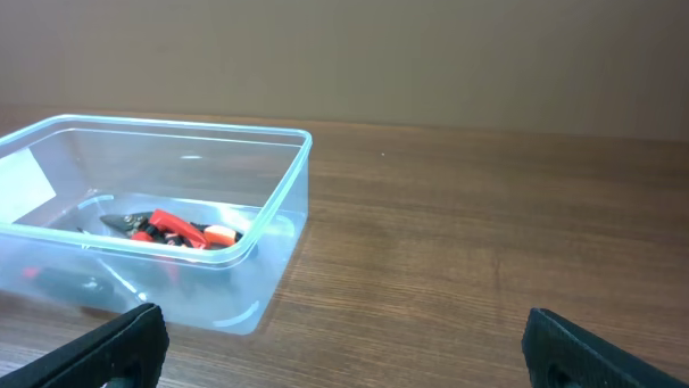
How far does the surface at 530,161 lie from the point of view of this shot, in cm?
51.6 centimeters from the camera.
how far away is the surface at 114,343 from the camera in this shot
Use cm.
7.5 centimeters from the camera.
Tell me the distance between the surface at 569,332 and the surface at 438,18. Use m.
Roughly 0.533 meters.
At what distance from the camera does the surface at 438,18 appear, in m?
The camera is 0.523 meters from the surface at 438,18.
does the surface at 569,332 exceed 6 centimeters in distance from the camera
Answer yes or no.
Yes
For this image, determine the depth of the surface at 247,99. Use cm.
Depth: 65.3 centimeters.
